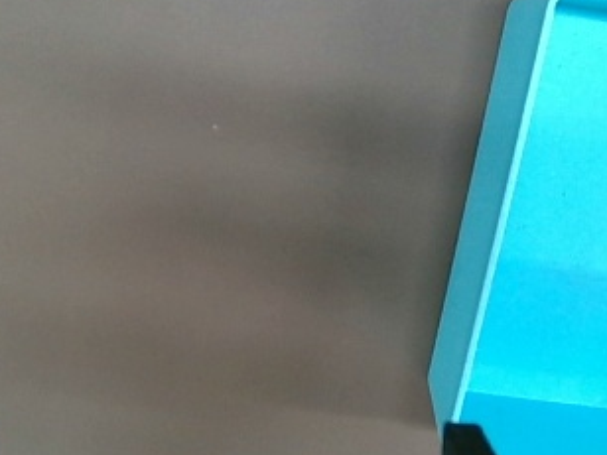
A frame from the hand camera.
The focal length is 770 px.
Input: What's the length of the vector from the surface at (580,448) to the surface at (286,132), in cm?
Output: Close to 30.8 cm.
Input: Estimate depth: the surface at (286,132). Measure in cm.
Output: The depth is 53.4 cm.
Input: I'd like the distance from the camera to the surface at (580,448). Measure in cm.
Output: I'd estimate 56.6 cm.
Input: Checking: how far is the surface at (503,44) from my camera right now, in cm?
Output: The surface at (503,44) sits about 51.2 cm away.
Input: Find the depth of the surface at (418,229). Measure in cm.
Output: Looks like 56.2 cm.
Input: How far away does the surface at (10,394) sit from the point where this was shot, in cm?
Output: Approximately 59.3 cm.
